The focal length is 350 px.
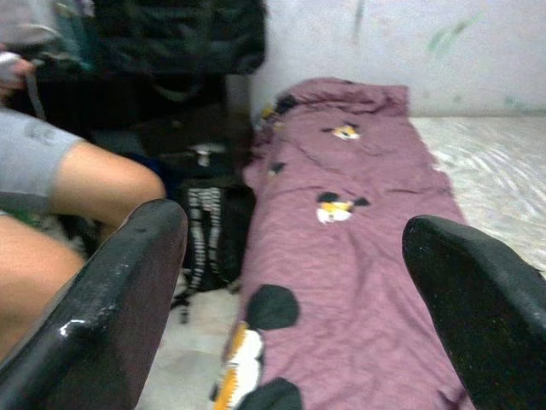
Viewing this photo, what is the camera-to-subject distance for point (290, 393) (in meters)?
0.428

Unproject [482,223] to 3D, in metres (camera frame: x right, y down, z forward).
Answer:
(0.448, 0.037, 0.748)

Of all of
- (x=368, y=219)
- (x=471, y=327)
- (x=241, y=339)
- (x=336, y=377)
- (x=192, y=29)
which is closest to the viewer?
(x=471, y=327)

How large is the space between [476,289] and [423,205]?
0.756m

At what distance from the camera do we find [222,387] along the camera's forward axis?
0.493 meters

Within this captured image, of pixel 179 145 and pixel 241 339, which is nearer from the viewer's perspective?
pixel 241 339

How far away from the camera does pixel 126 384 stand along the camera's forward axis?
2.61 inches

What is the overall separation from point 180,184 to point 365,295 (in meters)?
0.724

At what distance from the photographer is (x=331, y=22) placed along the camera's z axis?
1213 millimetres

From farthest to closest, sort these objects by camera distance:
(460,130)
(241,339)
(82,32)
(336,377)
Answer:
1. (460,130)
2. (82,32)
3. (241,339)
4. (336,377)

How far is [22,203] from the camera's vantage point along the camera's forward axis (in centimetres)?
63.9

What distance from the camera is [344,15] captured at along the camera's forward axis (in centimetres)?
120.0

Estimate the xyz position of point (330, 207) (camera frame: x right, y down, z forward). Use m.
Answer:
(0.124, 0.005, 0.778)

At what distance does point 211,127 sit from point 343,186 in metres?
0.459

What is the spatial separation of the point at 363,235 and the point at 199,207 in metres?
0.557

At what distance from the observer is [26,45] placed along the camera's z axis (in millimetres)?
1110

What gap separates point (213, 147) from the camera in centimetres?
110.8

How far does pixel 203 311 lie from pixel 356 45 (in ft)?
3.441

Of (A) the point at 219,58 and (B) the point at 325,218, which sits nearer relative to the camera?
(B) the point at 325,218

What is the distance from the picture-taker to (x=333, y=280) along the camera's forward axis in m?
0.595

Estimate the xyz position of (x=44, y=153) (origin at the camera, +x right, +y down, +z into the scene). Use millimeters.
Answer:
(-419, -96, 633)

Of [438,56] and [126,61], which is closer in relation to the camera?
[126,61]

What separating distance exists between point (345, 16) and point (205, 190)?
0.772m
